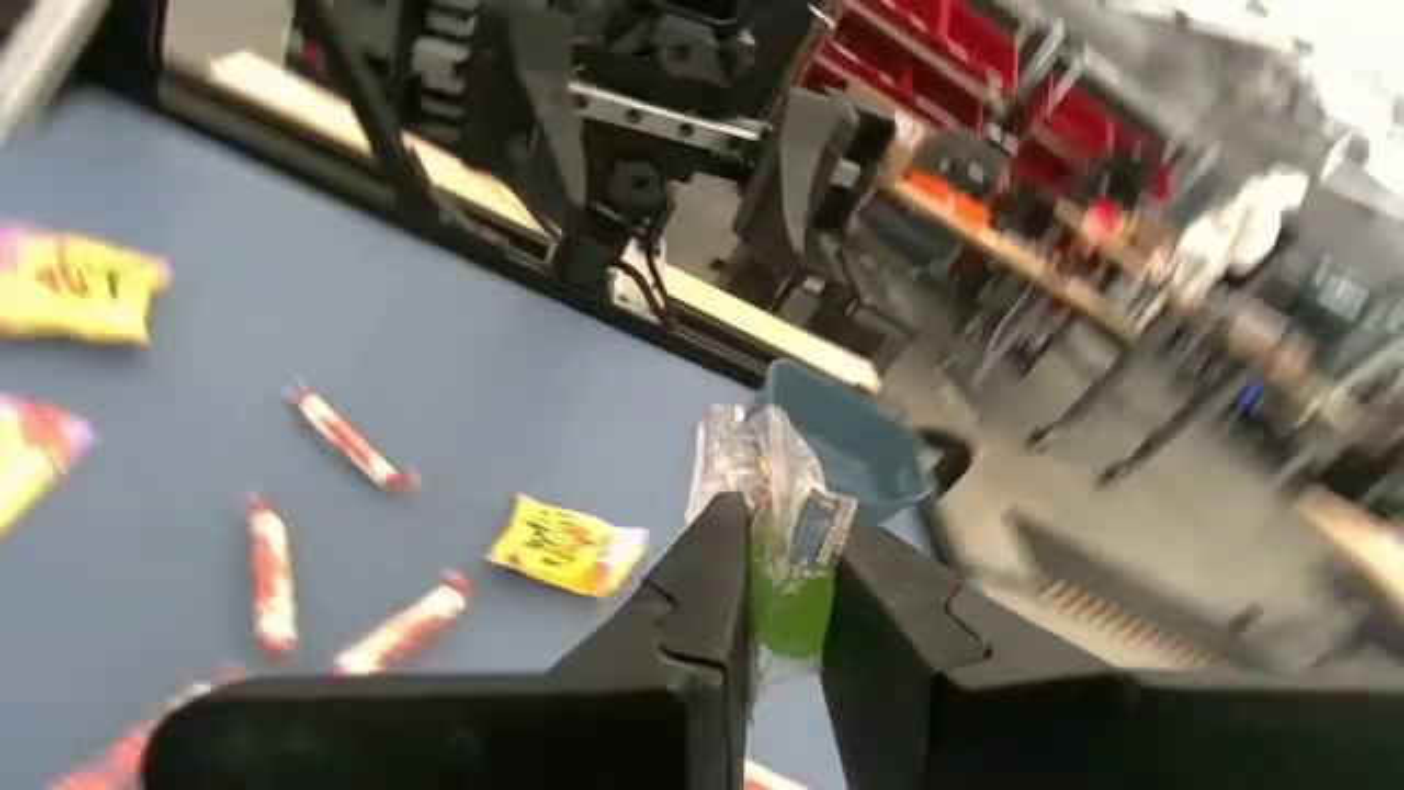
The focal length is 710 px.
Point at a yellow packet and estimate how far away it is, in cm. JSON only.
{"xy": [562, 547], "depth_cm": 39.0}
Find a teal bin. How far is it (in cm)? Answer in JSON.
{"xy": [874, 457], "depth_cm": 64.4}
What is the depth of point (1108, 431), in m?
4.11
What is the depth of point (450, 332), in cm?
50.5
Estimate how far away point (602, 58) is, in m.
0.25
